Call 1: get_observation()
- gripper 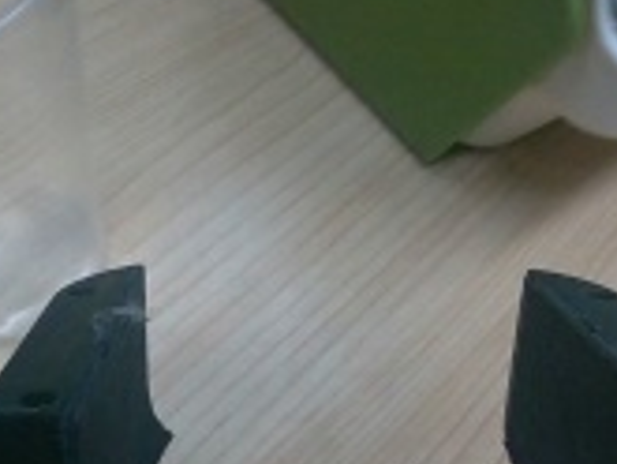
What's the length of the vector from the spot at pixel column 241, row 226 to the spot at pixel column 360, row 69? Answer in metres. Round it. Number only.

0.06

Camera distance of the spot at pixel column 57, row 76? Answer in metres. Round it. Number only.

0.14

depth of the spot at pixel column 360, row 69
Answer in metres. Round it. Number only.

0.23

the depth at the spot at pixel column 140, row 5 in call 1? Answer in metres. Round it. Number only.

0.27

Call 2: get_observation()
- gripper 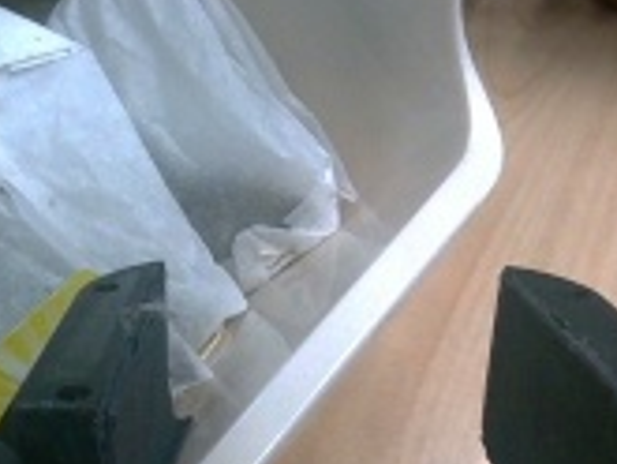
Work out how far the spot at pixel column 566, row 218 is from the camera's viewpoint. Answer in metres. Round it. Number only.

0.20

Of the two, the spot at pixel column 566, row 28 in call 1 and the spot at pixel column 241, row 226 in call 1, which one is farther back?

spot at pixel column 241, row 226 in call 1

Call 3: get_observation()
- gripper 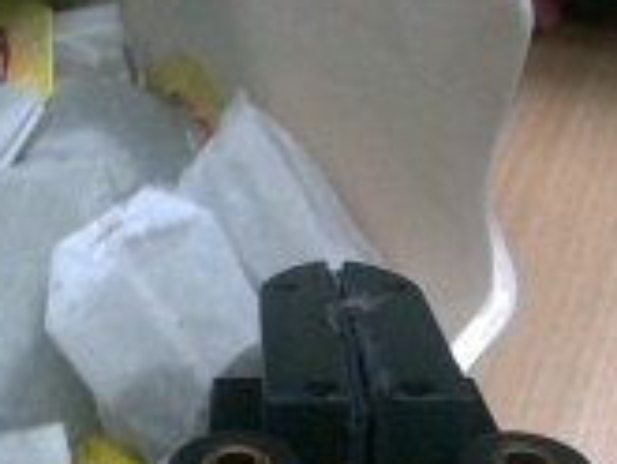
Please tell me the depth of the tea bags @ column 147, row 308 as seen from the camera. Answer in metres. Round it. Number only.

0.16

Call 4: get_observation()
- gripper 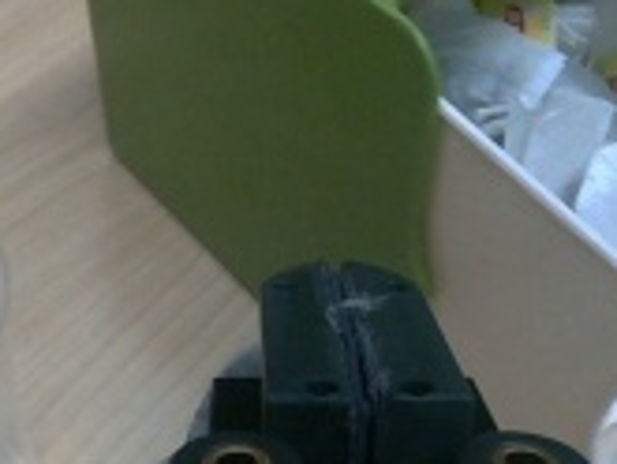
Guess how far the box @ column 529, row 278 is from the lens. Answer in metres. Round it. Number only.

0.16

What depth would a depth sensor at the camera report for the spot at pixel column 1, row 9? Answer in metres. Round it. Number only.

0.36

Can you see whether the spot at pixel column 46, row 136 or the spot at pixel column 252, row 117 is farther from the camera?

spot at pixel column 46, row 136

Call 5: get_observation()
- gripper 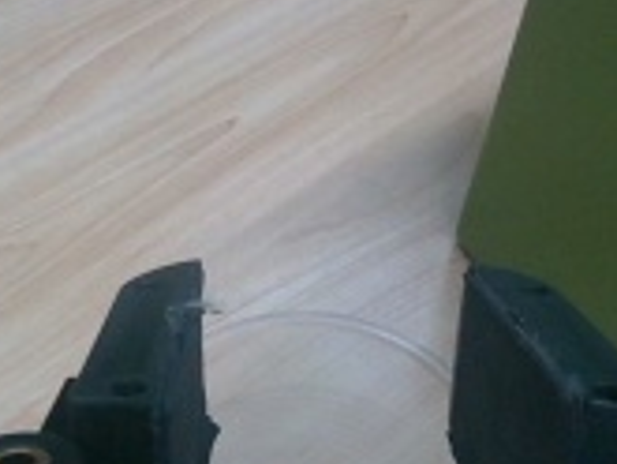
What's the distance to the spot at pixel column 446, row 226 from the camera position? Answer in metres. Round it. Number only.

0.29

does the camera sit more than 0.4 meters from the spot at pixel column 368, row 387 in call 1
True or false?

false

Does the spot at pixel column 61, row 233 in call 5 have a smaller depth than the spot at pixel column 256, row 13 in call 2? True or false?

false

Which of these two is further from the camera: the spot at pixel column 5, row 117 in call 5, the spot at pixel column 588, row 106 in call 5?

spot at pixel column 5, row 117 in call 5

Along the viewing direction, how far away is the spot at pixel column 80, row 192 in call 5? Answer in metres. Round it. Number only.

0.30

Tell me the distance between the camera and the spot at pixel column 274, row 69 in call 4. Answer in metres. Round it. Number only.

0.20

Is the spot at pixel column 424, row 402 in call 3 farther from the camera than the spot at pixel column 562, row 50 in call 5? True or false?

false

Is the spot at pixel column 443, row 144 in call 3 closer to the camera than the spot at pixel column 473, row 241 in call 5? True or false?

true

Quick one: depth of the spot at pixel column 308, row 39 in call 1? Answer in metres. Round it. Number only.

0.26

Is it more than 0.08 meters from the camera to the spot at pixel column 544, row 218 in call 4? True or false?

true

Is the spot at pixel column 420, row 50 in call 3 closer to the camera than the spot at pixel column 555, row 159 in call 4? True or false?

true

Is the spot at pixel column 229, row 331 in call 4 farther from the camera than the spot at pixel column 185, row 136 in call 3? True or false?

true

